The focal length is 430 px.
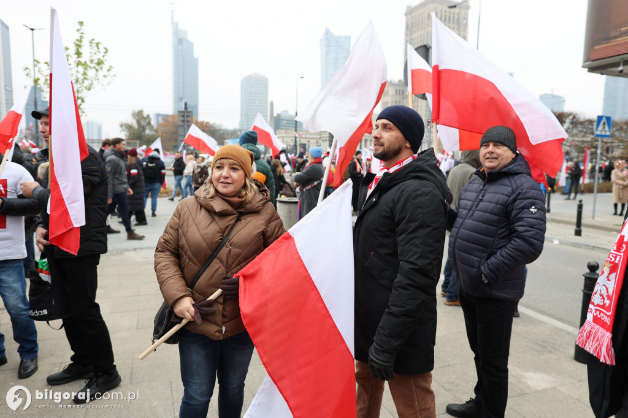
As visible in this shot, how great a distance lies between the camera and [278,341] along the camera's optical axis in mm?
2146

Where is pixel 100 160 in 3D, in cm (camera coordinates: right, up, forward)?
(-172, 39, 344)

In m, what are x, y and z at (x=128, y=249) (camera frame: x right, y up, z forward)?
(-3.64, -0.79, 8.41)

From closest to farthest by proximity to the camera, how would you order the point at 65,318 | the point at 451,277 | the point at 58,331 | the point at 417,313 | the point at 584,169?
the point at 417,313, the point at 65,318, the point at 58,331, the point at 451,277, the point at 584,169

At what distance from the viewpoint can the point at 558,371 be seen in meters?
3.86

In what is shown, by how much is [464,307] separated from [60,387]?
3.21 m

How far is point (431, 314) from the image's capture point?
229 cm

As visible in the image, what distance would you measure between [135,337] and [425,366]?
10.6ft

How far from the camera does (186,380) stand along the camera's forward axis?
2.42 m

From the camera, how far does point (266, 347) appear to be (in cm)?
215

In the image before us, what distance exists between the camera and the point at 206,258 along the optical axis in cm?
239

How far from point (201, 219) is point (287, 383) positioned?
994 mm

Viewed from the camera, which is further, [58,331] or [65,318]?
[58,331]

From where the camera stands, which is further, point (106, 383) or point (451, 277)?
point (451, 277)

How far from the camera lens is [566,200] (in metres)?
20.6

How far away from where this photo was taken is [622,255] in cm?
188

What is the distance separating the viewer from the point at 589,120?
36500mm

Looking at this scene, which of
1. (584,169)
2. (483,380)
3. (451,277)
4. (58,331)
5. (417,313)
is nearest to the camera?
(417,313)

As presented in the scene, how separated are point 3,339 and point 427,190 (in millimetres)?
3917

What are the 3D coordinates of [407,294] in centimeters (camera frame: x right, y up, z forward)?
(45, -41, 205)

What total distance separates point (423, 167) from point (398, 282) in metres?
0.61

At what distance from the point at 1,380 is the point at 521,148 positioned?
457 centimetres

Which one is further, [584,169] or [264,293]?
[584,169]
